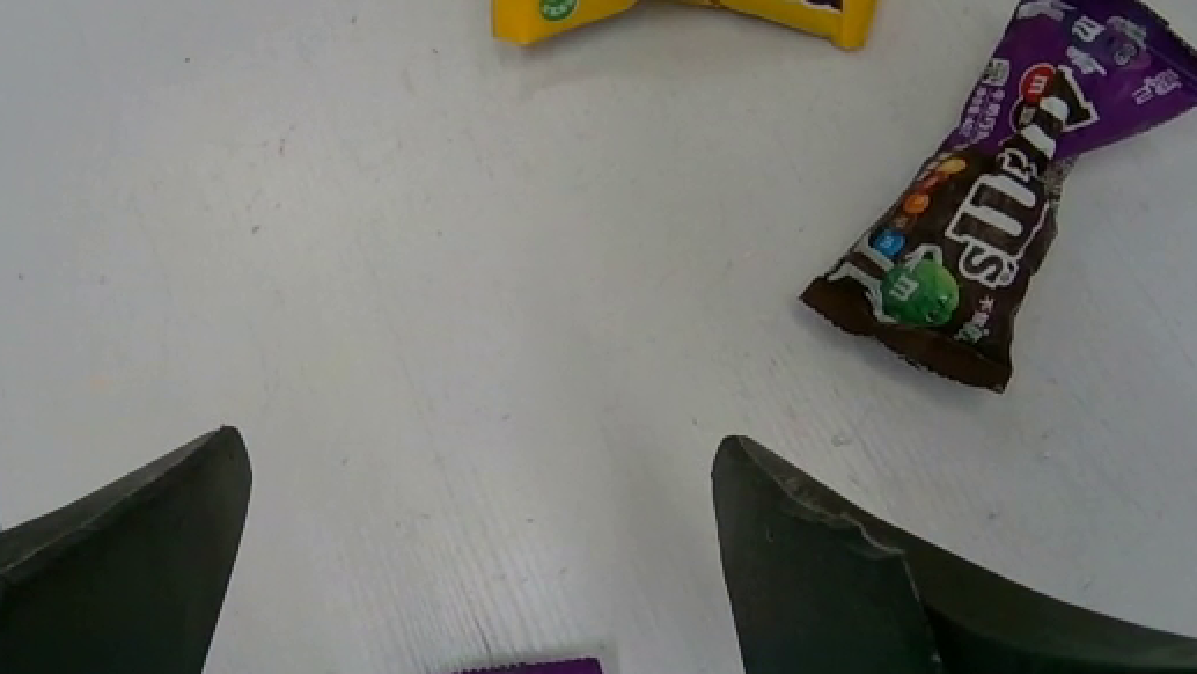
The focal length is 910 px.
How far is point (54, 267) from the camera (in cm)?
35.5
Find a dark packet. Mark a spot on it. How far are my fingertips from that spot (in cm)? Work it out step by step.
Where the fingertips would meet: at (478, 457), depth ≈ 14.9 cm
Dark packet: at (1089, 70), depth ≈ 24.8 cm
Ahead = object depth − fingertip depth = 24.8 − 14.9 = 9.9 cm
Right of the fingertips ≈ 16.4 cm
Down from the fingertips ≈ -9.5 cm
Straight-line distance = √(ahead² + right² + down²) = √(9.9² + 16.4² + (-9.5)²) = 21.4 cm
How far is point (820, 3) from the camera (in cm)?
29.5
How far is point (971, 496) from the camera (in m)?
0.268
